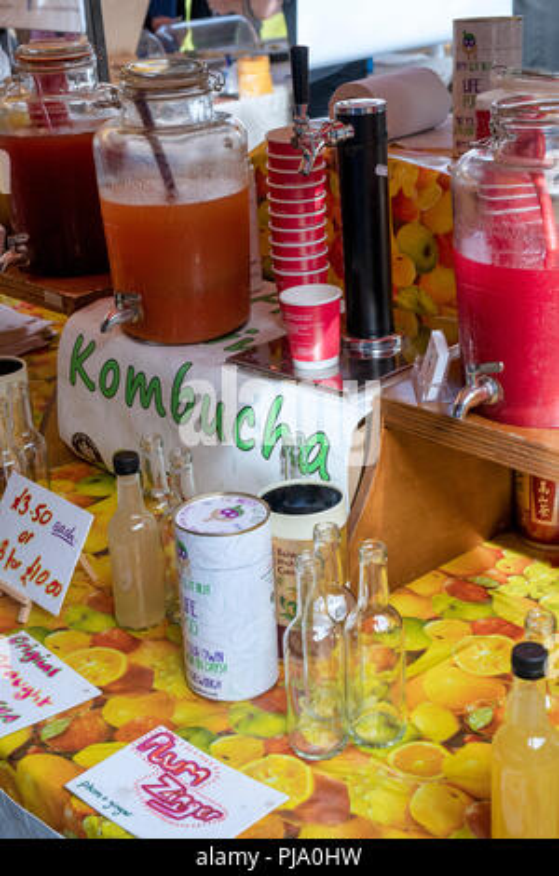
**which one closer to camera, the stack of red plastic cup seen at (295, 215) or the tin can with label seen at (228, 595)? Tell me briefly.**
The tin can with label is closest.

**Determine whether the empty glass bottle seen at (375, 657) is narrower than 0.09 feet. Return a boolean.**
False

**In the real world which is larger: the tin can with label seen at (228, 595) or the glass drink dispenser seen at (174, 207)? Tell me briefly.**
The glass drink dispenser is physically larger.

